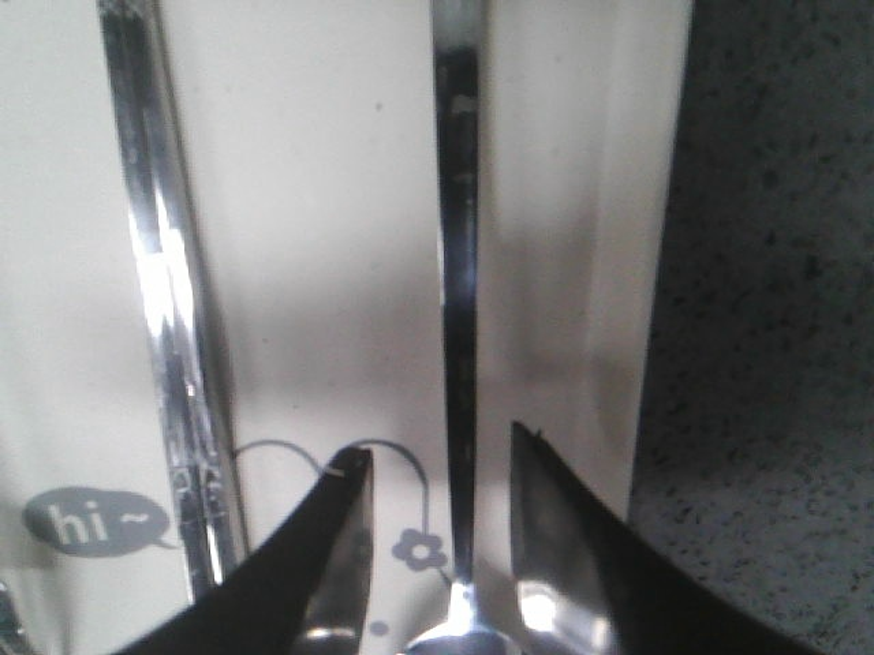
Input: If I want the fingers aimed exactly at the spoon at (466,633), how do I shift them without going forward (cm)?
Output: right 0.4 centimeters / down 5.0 centimeters
Input: what's the forward distance to the spoon at (466,633) from the fingertips along the approach axis
I need it in cm.
Output: roughly 1.9 centimeters
